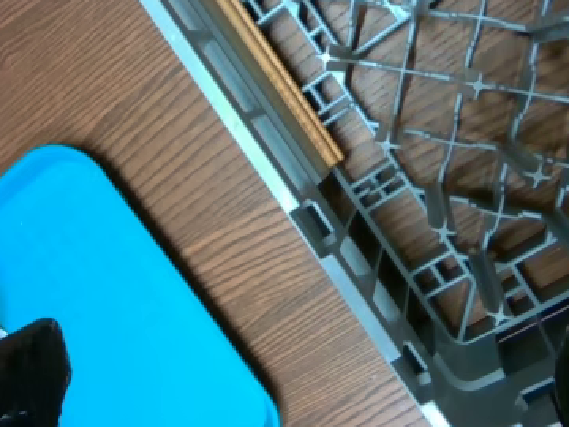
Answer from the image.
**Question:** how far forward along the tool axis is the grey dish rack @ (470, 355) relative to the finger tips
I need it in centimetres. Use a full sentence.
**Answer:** Projected onto the approach axis, the distance from the fingertips to the grey dish rack @ (470, 355) comes to 17.8 centimetres.

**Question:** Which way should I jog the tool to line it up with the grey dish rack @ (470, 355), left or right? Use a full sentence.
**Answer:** Compared with the jaws, the grey dish rack @ (470, 355) is off to the right.

